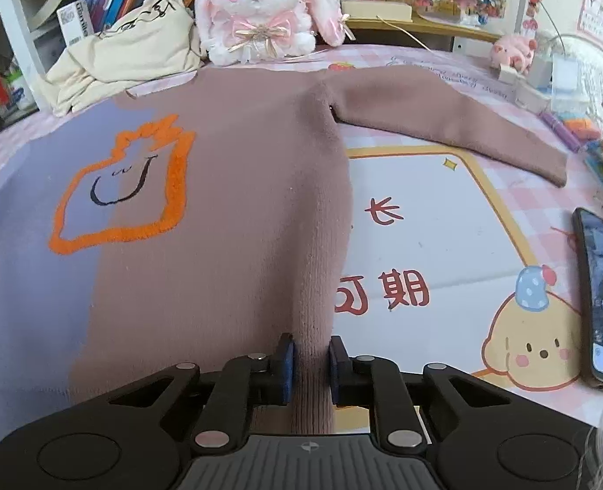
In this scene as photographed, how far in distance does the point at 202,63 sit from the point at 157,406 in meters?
0.513

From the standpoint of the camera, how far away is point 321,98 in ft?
0.948

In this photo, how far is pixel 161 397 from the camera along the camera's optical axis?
0.220 feet

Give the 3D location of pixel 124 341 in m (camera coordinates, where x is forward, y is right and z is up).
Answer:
(0.154, -0.096, -0.051)

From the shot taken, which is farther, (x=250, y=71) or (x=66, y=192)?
(x=250, y=71)

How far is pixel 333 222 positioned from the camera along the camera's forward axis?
7.79 inches

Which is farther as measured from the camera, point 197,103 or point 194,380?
point 197,103

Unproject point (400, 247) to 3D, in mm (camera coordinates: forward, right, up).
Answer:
(209, 65, -1)

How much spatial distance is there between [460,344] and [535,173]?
0.693 ft

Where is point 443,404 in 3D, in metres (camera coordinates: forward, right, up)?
(0.067, 0.034, -0.038)

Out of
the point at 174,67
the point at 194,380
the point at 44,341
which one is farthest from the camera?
the point at 174,67

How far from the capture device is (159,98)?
366 mm

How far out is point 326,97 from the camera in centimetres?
28.9

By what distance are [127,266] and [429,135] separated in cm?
27.9

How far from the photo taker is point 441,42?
688 millimetres

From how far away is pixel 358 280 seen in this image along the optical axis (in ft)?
0.642

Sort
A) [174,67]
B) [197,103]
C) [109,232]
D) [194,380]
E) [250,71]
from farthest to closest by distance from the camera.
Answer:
1. [174,67]
2. [250,71]
3. [197,103]
4. [109,232]
5. [194,380]

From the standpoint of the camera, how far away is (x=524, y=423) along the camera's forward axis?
50 mm

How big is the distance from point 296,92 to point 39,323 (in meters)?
0.320

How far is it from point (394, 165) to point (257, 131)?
12.5 cm

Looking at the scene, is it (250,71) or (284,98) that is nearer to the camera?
(284,98)

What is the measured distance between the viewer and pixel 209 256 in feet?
0.663

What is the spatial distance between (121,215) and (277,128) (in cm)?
15.3
